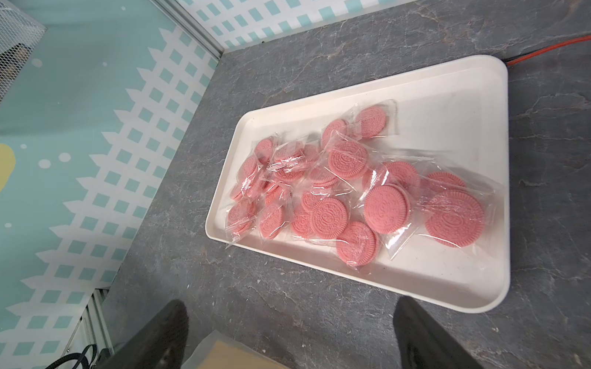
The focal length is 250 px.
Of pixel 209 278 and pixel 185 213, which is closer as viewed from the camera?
pixel 209 278

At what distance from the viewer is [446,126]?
0.271 meters

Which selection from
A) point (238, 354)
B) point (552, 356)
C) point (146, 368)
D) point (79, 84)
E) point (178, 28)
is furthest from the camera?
point (178, 28)

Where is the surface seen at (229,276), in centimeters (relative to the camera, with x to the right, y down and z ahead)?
(-10.4, 13.3, 38.7)

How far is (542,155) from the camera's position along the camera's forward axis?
0.720 ft

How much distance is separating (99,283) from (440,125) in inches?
33.58

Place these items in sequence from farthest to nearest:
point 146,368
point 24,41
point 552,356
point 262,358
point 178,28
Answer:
point 178,28 → point 24,41 → point 262,358 → point 552,356 → point 146,368

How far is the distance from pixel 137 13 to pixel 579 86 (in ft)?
2.719

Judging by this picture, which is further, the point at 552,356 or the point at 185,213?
the point at 185,213

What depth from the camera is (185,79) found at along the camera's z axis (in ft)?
2.378

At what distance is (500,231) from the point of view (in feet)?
0.660

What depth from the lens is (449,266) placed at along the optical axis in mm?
228

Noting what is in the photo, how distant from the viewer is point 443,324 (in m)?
0.220

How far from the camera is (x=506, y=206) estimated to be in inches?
7.90

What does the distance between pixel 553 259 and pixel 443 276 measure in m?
0.074

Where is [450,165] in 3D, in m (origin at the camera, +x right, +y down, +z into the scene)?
(0.154, -0.018, 0.252)

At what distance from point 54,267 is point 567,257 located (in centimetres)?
89.7

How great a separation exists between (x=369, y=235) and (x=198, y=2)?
0.686 meters

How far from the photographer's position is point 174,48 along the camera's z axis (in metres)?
0.688

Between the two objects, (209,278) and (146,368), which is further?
(209,278)

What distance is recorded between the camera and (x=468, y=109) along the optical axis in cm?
26.1

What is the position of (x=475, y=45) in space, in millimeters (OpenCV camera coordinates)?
(205, -149, 287)

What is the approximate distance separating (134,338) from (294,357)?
0.253 metres
